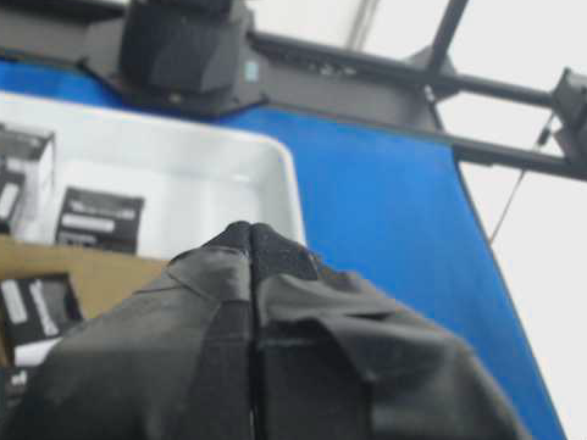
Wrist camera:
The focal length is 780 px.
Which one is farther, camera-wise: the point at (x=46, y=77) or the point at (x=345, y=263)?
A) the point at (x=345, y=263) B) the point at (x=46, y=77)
B
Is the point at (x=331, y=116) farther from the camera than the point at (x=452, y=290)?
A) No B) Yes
B
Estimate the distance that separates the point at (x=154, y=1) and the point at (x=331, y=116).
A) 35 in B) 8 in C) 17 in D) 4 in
B
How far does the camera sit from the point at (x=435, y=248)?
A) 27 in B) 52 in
A
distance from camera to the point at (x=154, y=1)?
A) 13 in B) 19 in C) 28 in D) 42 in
C
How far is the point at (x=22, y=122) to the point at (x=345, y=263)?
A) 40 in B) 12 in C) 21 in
B
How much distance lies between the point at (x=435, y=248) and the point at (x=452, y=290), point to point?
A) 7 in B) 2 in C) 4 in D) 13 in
B
